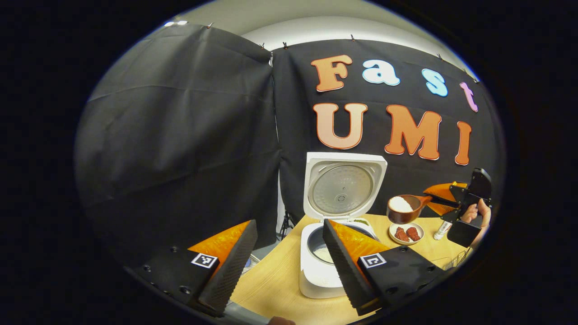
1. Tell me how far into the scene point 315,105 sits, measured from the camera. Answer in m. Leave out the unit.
0.890
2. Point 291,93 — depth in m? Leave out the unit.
0.959
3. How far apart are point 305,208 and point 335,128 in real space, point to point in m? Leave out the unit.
0.629
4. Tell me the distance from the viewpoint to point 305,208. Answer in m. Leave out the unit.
0.453
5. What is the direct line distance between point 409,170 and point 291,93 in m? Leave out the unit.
0.993
